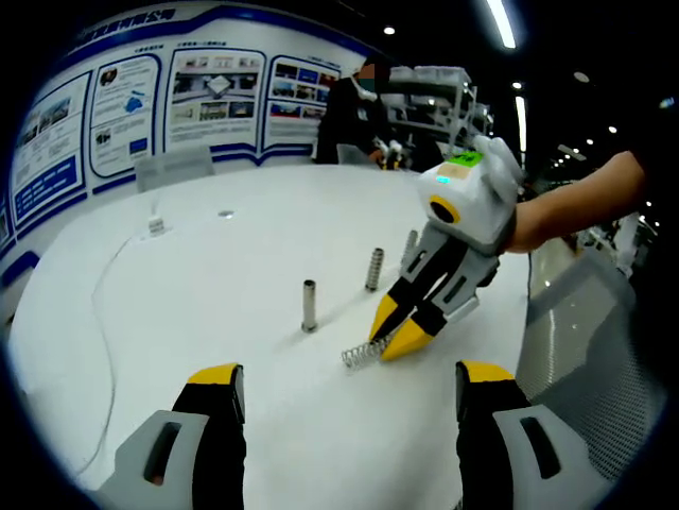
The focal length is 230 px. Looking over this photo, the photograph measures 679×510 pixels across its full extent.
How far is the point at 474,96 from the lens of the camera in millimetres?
1737

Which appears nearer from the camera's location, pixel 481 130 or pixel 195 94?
pixel 195 94

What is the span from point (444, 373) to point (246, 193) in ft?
2.157

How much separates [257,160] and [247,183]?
62.62 inches

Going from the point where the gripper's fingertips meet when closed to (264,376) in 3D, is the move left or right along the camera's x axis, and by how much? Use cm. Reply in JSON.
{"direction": "left", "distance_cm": 7.4}

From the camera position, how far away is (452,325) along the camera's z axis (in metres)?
0.247

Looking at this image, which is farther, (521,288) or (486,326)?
(521,288)

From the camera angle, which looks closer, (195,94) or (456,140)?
(195,94)

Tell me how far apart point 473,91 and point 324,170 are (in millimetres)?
2230

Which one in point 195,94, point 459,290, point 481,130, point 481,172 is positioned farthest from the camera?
point 481,130

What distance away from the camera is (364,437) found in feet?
0.433

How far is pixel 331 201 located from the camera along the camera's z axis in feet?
2.004

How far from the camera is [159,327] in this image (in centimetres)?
17.8

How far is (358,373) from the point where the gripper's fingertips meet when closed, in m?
0.082

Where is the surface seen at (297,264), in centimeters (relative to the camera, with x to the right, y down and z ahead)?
(-7.2, 0.6, 32.6)

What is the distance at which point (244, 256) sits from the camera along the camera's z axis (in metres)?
0.324

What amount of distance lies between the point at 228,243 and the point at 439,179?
34.0 centimetres

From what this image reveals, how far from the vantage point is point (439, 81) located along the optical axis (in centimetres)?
167.0

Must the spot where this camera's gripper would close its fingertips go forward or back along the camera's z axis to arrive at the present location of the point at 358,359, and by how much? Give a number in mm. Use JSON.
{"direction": "forward", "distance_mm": 82}

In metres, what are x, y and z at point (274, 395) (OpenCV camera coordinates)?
(-0.059, 0.111, 0.154)

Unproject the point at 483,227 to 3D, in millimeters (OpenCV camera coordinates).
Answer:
(96, -23, 135)

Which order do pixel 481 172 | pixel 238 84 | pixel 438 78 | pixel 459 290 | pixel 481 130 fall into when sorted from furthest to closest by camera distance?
pixel 481 130 → pixel 438 78 → pixel 238 84 → pixel 459 290 → pixel 481 172

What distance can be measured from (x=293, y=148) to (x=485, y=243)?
2.523 m

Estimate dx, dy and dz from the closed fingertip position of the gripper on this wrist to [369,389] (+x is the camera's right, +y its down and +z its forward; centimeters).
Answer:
(1.7, 5.3, 5.6)

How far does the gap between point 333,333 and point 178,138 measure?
6.984 ft

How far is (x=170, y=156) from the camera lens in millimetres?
717

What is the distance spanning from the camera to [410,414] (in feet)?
0.492
